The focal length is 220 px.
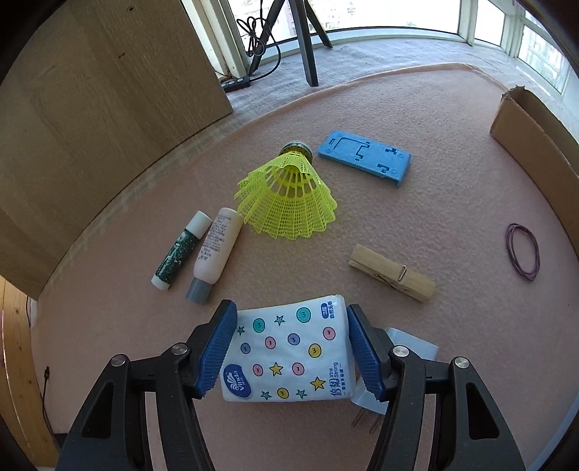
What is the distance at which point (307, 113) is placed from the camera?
213 mm

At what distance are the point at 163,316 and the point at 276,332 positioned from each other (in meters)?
0.109

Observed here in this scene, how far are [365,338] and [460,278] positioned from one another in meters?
0.098

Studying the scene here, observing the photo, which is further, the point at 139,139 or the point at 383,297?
the point at 139,139

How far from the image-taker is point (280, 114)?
0.219m

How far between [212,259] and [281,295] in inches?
2.08

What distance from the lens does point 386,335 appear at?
86 millimetres

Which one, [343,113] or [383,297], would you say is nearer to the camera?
[383,297]

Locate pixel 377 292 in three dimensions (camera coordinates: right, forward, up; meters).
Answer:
(0.055, 0.134, -0.029)

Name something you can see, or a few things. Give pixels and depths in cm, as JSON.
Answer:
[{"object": "pink mat", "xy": [416, 225], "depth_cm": 14.5}, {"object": "tissue pack", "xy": [290, 348], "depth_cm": 10.2}]

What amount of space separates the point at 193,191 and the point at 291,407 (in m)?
0.200

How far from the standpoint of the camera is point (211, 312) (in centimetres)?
14.9

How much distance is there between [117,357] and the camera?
61 millimetres

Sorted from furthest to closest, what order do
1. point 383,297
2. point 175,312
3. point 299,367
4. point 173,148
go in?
point 173,148
point 175,312
point 383,297
point 299,367

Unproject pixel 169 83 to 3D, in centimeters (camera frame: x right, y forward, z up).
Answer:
(-13.9, 17.5, 18.8)

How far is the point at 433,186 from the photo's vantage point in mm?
154

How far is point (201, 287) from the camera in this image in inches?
5.59

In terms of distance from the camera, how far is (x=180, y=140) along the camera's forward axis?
0.235 m
